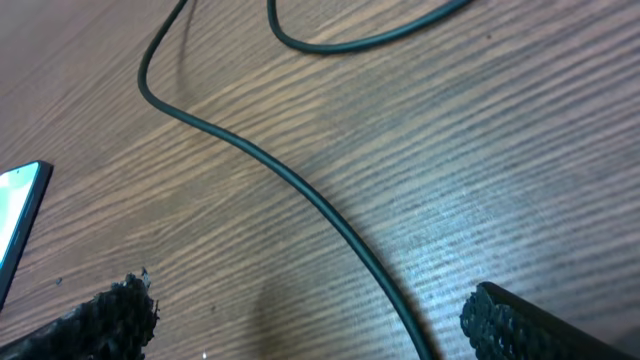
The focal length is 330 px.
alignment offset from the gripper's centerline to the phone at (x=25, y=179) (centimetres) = 23.7 left and 3.7 down
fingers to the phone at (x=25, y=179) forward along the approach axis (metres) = 0.162
